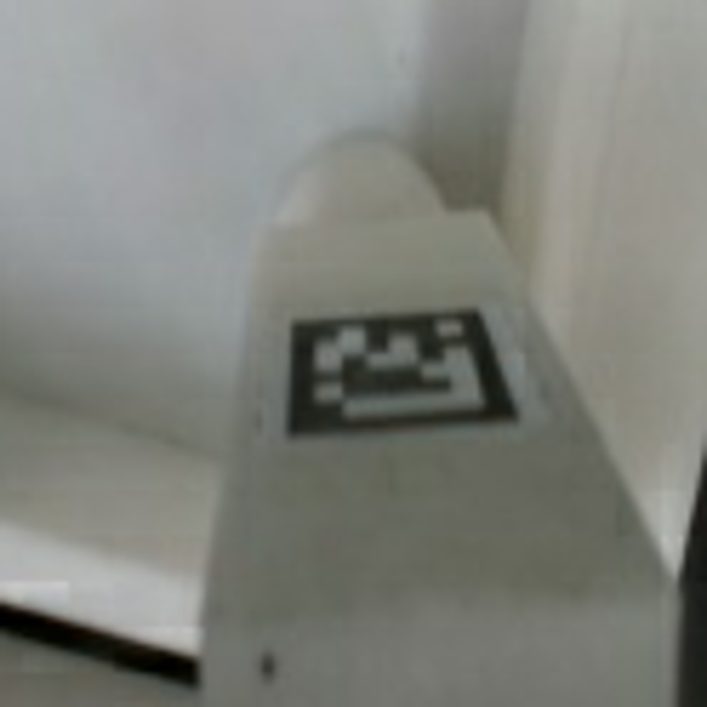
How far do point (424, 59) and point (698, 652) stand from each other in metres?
0.080

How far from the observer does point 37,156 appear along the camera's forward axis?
0.469 feet

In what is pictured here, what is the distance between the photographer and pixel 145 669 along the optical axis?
160 millimetres

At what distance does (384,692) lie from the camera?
0.061m

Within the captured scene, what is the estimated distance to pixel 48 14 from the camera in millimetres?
139

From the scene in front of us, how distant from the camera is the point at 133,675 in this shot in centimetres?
15.9

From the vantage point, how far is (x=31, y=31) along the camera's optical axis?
0.139m

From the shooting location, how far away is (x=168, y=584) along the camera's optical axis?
13.1cm

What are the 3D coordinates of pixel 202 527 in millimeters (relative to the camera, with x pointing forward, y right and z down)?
(140, -23, 15)

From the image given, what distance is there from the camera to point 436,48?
142 mm

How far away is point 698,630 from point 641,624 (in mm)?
113

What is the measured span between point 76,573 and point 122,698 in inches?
1.23

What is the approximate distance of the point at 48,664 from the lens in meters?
0.156

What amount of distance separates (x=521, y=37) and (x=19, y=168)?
8.0 centimetres

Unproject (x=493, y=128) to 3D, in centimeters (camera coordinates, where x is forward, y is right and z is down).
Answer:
(14.4, 2.2, -2.0)

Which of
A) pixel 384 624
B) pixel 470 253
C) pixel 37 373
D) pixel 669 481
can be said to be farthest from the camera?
pixel 37 373

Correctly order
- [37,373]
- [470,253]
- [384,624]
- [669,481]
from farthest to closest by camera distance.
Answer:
[37,373]
[669,481]
[470,253]
[384,624]

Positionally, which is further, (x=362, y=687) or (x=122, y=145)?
(x=122, y=145)

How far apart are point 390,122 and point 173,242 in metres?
0.037

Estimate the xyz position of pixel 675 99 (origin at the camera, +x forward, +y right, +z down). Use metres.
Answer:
(0.117, 0.042, -0.019)

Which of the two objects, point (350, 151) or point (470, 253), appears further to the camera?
point (350, 151)

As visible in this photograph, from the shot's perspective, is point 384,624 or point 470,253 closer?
point 384,624

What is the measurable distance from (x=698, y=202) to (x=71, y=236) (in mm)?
95
